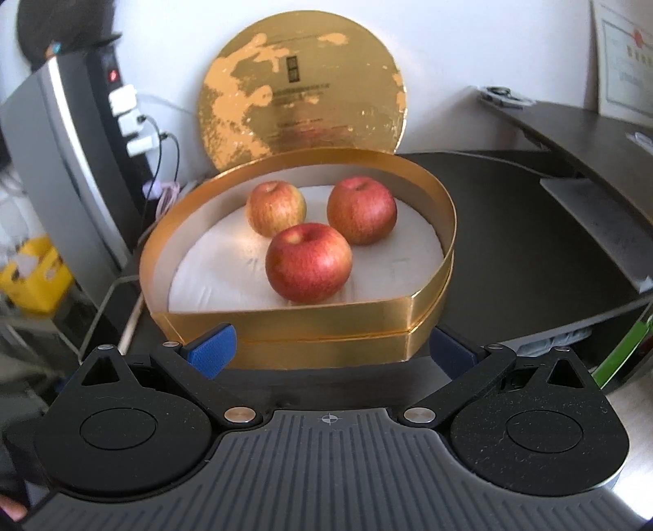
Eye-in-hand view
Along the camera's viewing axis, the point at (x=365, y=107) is 45.3cm out.
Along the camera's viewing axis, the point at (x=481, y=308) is 29.2cm out.
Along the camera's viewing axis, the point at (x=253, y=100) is 45.1cm out.
